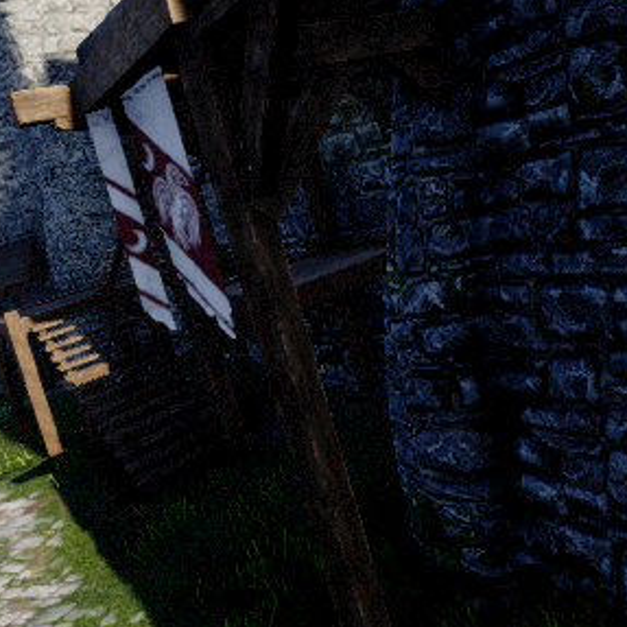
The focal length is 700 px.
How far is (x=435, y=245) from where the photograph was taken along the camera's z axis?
20.7ft

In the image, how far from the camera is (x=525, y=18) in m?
5.25

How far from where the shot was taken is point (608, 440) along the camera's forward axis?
5325mm

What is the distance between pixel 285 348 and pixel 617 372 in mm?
2502

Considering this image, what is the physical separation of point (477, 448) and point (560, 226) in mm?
2284

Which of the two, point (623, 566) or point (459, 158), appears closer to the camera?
point (623, 566)

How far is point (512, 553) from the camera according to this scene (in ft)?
21.7

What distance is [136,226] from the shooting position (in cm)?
801

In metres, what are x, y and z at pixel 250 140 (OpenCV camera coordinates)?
(-0.43, -1.23, 4.88)

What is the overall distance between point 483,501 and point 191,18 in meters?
4.87

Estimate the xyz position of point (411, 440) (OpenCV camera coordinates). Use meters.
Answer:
(1.00, 1.21, 7.04)

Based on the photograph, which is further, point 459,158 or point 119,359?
point 119,359

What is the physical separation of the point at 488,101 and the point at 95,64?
3806mm

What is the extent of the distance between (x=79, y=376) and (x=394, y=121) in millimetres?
9512

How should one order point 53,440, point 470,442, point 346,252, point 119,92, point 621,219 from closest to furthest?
1. point 621,219
2. point 470,442
3. point 119,92
4. point 346,252
5. point 53,440

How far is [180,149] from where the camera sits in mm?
6898

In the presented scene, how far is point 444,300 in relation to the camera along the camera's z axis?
21.0ft

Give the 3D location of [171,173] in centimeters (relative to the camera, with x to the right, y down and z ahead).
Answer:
(-143, -146, 722)

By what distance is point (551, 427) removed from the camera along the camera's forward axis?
5.78 m

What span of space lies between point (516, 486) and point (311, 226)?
9.42 meters

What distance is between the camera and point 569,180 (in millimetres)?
5207

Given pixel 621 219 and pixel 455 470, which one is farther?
pixel 455 470

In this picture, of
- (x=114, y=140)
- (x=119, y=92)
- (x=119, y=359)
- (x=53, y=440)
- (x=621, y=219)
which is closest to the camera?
(x=621, y=219)
